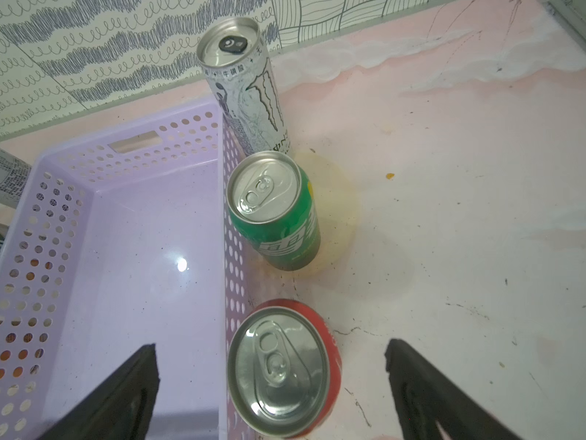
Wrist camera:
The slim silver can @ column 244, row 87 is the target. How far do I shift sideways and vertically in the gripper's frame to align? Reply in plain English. Aligning the claw with the slim silver can @ column 244, row 87 in the gripper frame takes 2.3 cm left and 8.5 cm up.
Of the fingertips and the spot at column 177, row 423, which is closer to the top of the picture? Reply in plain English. The fingertips are nearer the top of the picture than the spot at column 177, row 423.
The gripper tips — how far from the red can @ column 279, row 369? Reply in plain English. Straight-line range from the fingertips to the red can @ column 279, row 369: 3.9 cm.
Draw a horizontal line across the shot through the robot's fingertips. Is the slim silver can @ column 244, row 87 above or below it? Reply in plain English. The slim silver can @ column 244, row 87 appears above the robot's fingertips in the shot.
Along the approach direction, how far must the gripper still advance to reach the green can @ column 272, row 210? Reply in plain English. The axial distance from the jaws to the green can @ column 272, row 210 is 8.6 cm.
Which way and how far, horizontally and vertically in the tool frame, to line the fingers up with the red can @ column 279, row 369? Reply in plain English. The sideways and vertical offset from the gripper's axis to the red can @ column 279, row 369 is 0.4 cm right and 3.4 cm down.
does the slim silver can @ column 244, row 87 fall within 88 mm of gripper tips No.
